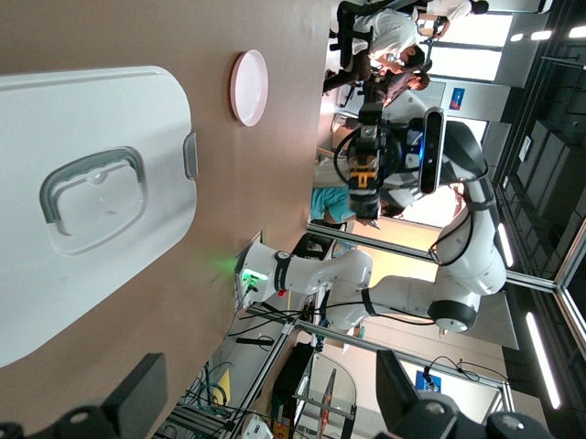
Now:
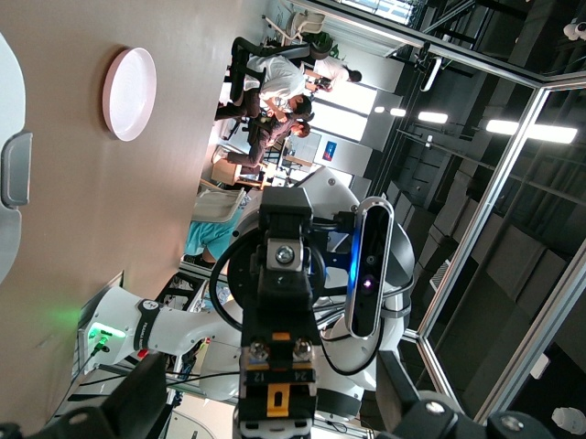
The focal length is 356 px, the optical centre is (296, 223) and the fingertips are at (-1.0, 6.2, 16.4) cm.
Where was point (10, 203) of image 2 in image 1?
[189, 176]
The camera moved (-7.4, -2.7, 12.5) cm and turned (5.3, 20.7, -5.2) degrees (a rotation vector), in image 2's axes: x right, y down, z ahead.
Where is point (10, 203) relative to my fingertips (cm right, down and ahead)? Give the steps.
Match in image 1: (189, 176)
Lens distortion: small, but the point shifts too little to triangulate reliably
Depth by eye: about 28.6 cm
Right of the camera: about -23.3 cm
Down from the camera: about -1.6 cm
From the fingertips = (right, down, depth) - fingertips = (-23.3, -1.6, 28.6) - (-1.0, 6.2, 16.4) = (-22.3, -7.8, 12.2) cm
Would closing now pinch that exact spot? no
